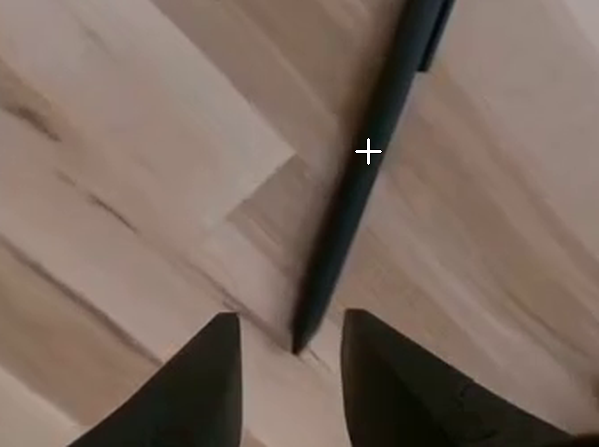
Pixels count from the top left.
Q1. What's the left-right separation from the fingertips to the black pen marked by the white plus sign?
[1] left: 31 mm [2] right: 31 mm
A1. 2

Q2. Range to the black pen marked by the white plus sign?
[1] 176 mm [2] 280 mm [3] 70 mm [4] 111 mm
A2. 1

